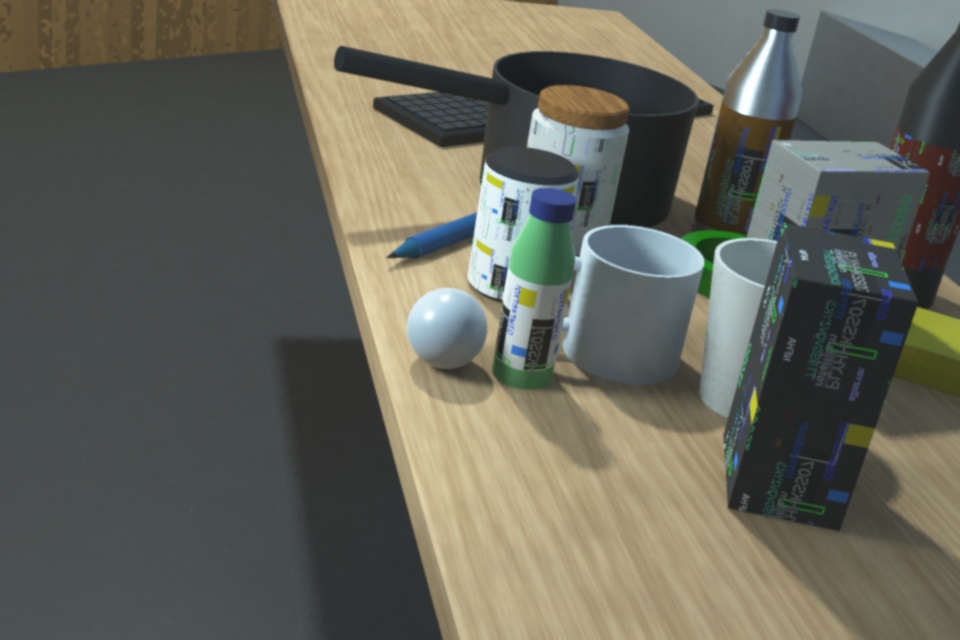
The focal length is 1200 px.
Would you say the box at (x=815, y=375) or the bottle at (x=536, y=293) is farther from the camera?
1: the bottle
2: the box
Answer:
1: the bottle
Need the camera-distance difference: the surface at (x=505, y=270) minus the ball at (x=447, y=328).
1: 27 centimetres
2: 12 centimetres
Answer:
2: 12 centimetres
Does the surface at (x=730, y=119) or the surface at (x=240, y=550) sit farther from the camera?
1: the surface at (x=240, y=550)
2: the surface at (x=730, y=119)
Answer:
1: the surface at (x=240, y=550)
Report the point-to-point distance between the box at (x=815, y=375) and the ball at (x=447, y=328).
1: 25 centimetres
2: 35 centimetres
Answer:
1: 25 centimetres
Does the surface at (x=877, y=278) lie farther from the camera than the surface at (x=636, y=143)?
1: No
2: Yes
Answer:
1: No
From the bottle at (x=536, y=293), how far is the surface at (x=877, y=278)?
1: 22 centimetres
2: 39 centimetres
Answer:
1: 22 centimetres
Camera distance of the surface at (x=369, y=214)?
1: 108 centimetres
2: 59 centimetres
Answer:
1: 108 centimetres
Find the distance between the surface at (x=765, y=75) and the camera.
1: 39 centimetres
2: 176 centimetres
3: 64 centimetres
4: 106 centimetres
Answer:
4: 106 centimetres
